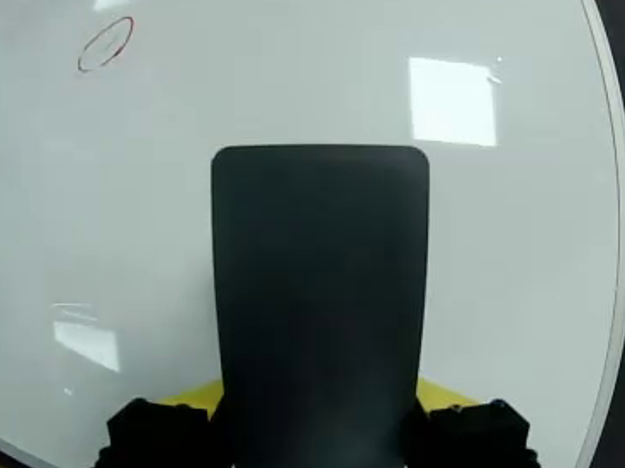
(1) distance pixel x=228, y=178 and the eraser at x=320, y=333
Solution: 0.040 metres
(2) I want to know how far pixel x=563, y=273 is from the camera.
Solution: 0.171 metres
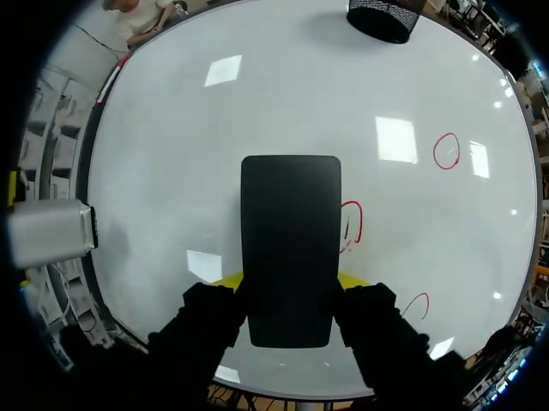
(3) distance the eraser at x=290, y=248 and the whiteboard at x=214, y=128
Solution: 0.122 metres
(4) I want to know how far the eraser at x=290, y=248 is from the camera.
Solution: 0.085 metres
